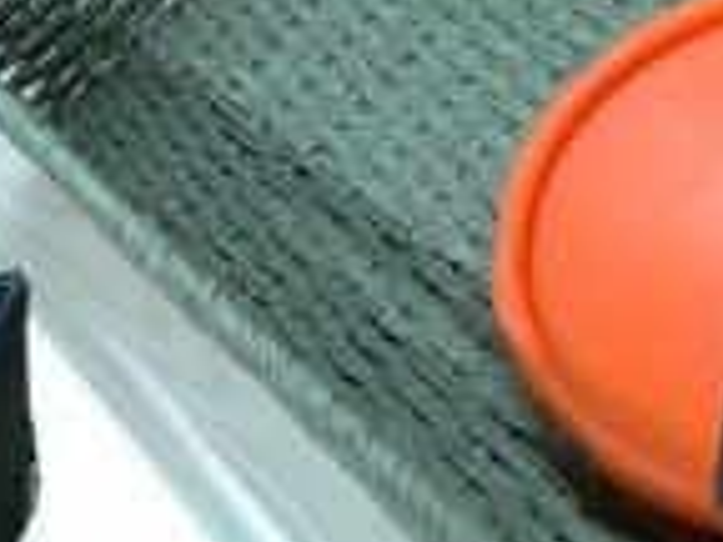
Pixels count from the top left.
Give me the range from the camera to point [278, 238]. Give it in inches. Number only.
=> 13.7
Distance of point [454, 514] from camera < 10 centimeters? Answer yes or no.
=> No
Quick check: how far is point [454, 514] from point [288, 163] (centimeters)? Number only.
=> 23.0
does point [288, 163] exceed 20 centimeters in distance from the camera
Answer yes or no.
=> Yes
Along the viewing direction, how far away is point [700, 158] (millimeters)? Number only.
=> 269
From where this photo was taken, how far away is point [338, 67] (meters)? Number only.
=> 0.377
